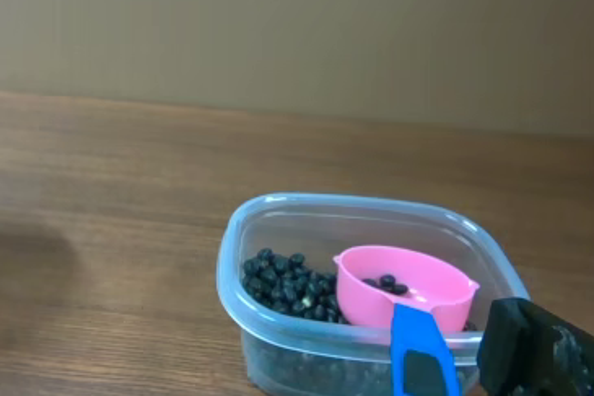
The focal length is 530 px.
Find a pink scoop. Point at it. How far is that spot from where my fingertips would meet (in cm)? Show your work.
Where the fingertips would meet: pixel (240, 321), depth ≈ 9.5 cm
Pink scoop: pixel (415, 272), depth ≈ 32.2 cm
Forward = object depth - fingertip depth = 32.2 - 9.5 = 22.7 cm
Right of the fingertips ≈ 10.6 cm
Down from the fingertips ≈ 5.4 cm
Straight-line distance = sqrt(forward^2 + right^2 + down^2) = sqrt(22.7^2 + 10.6^2 + 5.4^2) = 25.6 cm
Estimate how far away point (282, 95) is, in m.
0.630
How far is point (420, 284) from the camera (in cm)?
31.9
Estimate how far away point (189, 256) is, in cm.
38.9
